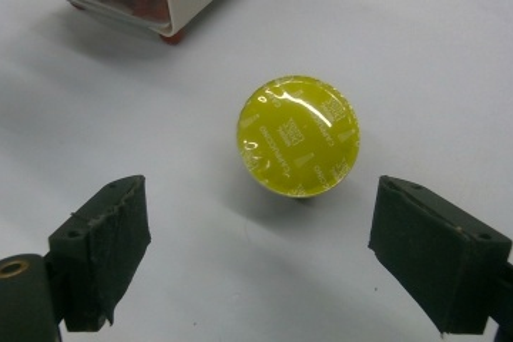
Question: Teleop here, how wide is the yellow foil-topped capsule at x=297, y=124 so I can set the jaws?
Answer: It measures about 5.2 cm.

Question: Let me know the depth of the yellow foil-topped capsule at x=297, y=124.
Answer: The yellow foil-topped capsule at x=297, y=124 sits about 13.1 cm away.

